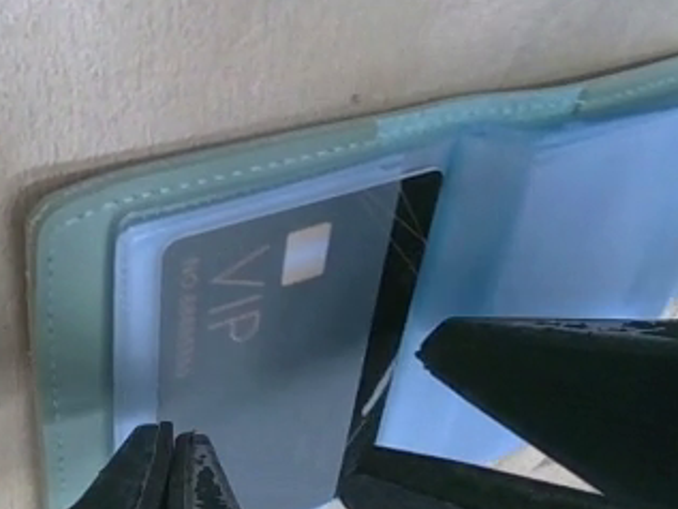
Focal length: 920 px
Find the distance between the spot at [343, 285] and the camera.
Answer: Somewhere near 6.5in.
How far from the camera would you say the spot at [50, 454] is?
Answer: 6.0in or so.
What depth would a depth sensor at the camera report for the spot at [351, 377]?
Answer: 7.2in.
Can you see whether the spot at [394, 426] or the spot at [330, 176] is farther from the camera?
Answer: It's the spot at [394, 426].
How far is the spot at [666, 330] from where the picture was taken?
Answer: The spot at [666, 330] sits about 6.3in away.
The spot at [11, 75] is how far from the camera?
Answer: Looks like 4.4in.
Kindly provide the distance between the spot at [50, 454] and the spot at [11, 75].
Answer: Roughly 2.8in.
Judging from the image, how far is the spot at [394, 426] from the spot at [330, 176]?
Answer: Roughly 2.8in.
